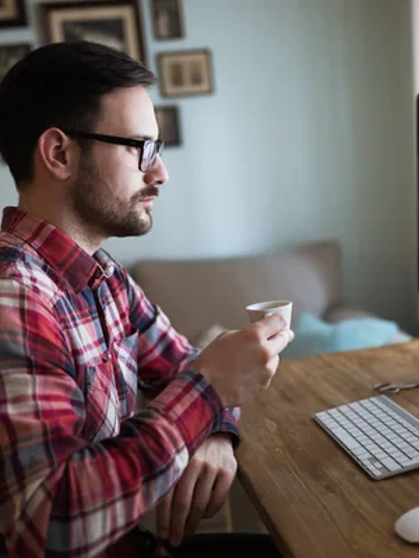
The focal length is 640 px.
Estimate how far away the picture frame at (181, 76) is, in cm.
282.0
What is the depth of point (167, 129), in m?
2.83
